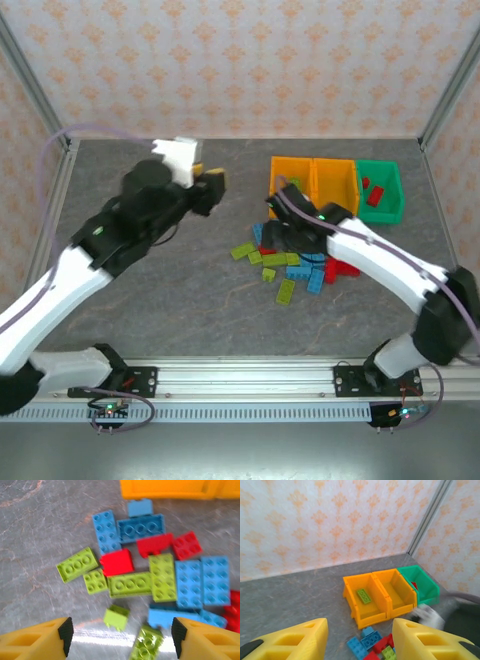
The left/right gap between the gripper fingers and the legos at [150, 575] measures 4 cm right.
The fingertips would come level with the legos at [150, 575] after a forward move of 12 cm.
